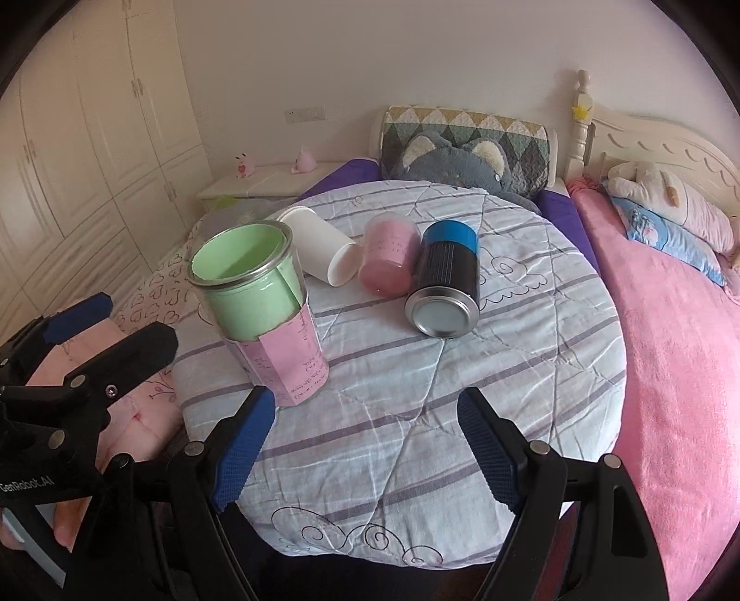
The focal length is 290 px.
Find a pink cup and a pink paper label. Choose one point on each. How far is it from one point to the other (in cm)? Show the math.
Pink cup: pixel (391, 241), depth ≈ 27.7 cm
Pink paper label: pixel (286, 359), depth ≈ 18.3 cm
Difference across the image ≈ 13.0 cm
Depth difference = 27.7 - 18.3 = 9.4 cm
Straight-line distance = √(difference across the image² + depth difference²) = √(13.0² + 9.4²) = 16.0 cm
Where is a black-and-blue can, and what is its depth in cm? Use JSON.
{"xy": [443, 299], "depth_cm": 21.9}
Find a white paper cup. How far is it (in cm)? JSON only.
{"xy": [329, 255], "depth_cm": 28.2}
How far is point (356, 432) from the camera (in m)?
0.20
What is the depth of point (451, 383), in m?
0.22
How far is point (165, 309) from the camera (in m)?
1.01
